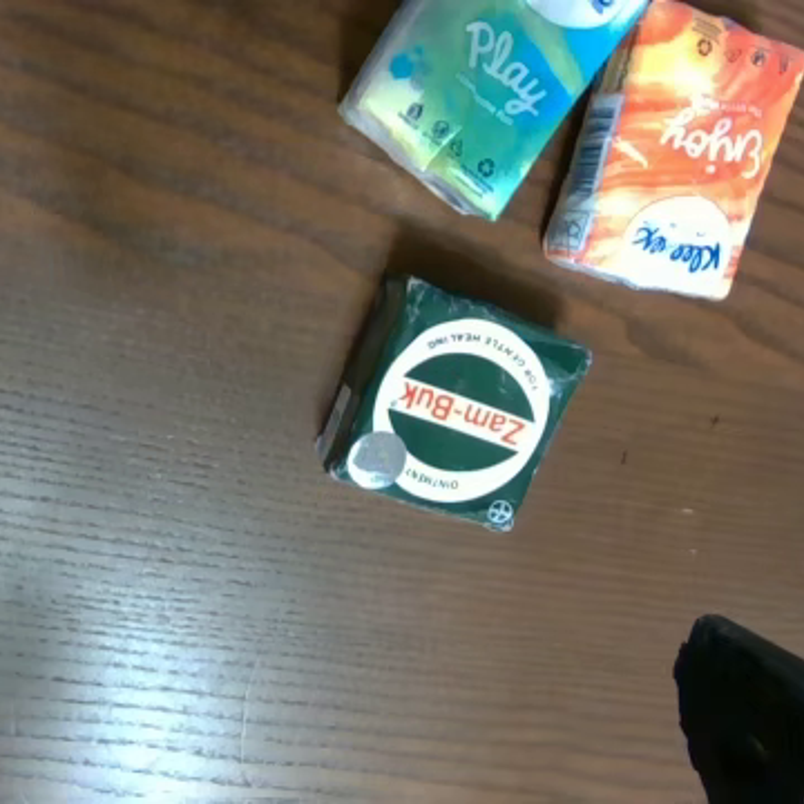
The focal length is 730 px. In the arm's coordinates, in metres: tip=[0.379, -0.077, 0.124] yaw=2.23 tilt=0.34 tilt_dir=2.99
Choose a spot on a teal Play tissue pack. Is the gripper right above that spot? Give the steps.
Teal Play tissue pack: at (483, 65)
Spot straight below the gripper: (208, 421)
Gap right in the picture ≈ 0.066 m
Gap up in the picture ≈ 0.098 m
Picture right, in the arm's axes = (cos(yaw), sin(yaw)) = (cos(2.23), sin(2.23)) = (-0.612, 0.790)
Picture up, in the arm's axes = (-sin(yaw), cos(yaw)) = (-0.790, -0.612)
Move = gap right · picture right + gap up · picture up = 0.066 · (-0.612, 0.790) + 0.098 · (-0.790, -0.612) = (-0.118, -0.008) m
New position = tip + move = (0.379, -0.077) + (-0.118, -0.008) = (0.261, -0.085) m
Length of the move = √((-0.118)² + (-0.008)²) = 0.118 m
Lined up (within 0.02 m)? 0.118 ≥ 0.02, so no
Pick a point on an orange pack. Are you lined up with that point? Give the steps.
Orange pack: at (691, 101)
Spot straight below the gripper: (208, 421)
Gap right in the picture ≈ 0.131 m
Gap up in the picture ≈ 0.094 m
Picture right, in the arm's axes = (cos(yaw), sin(yaw)) = (cos(2.23), sin(2.23)) = (-0.612, 0.790)
Picture up, in the arm's axes = (-sin(yaw), cos(yaw)) = (-0.790, -0.612)
Move = gap right · picture right + gap up · picture up = 0.131 · (-0.612, 0.790) + 0.094 · (-0.790, -0.612) = (-0.154, 0.046) m
New position = tip + move = (0.379, -0.077) + (-0.154, 0.046) = (0.225, -0.031) m
Length of the move = √((-0.154)² + 0.046²) = 0.161 m
Lined up (within 0.02 m)? 0.161 ≥ 0.02, so no
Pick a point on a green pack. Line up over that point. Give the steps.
Green pack: at (463, 376)
Spot straight below the gripper: (208, 421)
Gap right in the picture ≈ 0.068 m
Gap up in the picture ≈ 0.017 m
Picture right, in the arm's axes = (cos(yaw), sin(yaw)) = (cos(2.23), sin(2.23)) = (-0.612, 0.790)
Picture up, in the arm's axes = (-sin(yaw), cos(yaw)) = (-0.790, -0.612)
Move = gap right · picture right + gap up · picture up = 0.068 · (-0.612, 0.790) + 0.017 · (-0.790, -0.612) = (-0.055, 0.043) m
New position = tip + move = (0.379, -0.077) + (-0.055, 0.043) = (0.324, -0.034) m
Length of the move = √((-0.055)² + 0.043²) = 0.070 m
Lined up already (within 0.02 m)? 0.070 ≥ 0.02, so no
